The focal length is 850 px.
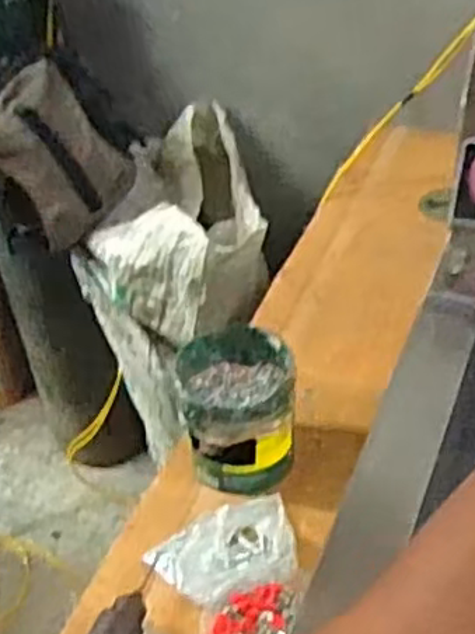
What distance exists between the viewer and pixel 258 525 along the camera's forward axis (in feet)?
2.509

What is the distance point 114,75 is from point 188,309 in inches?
17.67

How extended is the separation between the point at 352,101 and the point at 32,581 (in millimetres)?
1145

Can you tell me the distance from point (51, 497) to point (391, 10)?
4.252 ft

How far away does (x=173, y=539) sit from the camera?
2.526ft

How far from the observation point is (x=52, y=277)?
5.213 ft

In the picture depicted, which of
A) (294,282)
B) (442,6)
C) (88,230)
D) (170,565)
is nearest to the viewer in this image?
(170,565)

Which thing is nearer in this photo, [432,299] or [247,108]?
[432,299]

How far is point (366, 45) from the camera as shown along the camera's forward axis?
4.386ft

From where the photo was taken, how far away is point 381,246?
1166 mm

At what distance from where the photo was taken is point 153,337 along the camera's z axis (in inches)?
57.67

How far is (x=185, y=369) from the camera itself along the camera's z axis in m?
0.825

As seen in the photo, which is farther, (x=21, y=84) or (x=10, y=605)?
(x=10, y=605)

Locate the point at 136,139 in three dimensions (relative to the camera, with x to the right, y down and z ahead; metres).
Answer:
(-0.175, -0.304, 1.527)

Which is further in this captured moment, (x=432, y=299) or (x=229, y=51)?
(x=229, y=51)

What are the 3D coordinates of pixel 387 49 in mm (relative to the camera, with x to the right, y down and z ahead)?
(223, -393, 1320)

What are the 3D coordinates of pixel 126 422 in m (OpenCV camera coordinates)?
(-0.231, 0.222, 1.768)

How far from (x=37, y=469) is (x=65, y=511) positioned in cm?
22.2

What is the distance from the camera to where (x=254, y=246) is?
1.292 meters

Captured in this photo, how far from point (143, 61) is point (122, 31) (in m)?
0.056

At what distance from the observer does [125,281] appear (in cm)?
136.2

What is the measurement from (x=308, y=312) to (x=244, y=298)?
0.265 m

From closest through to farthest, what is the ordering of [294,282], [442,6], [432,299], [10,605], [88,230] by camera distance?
[432,299] → [294,282] → [442,6] → [88,230] → [10,605]
